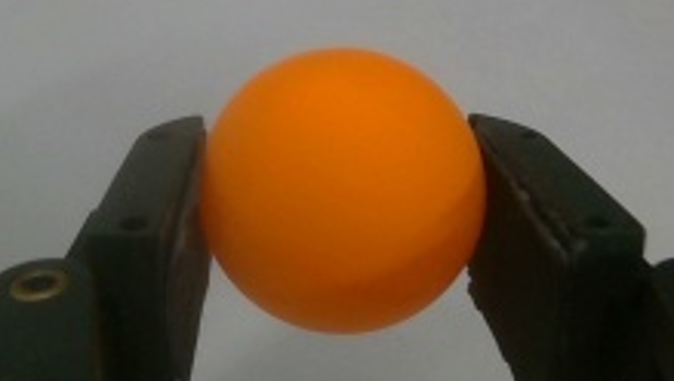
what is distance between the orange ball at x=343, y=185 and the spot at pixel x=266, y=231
1.2 cm
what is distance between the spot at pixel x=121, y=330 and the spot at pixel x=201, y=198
2.1 cm
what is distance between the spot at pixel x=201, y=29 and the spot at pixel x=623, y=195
17.0 cm
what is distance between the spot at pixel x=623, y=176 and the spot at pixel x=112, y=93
19.3 cm
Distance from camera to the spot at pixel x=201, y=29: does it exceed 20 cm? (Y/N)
Y
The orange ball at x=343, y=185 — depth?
7.4 cm
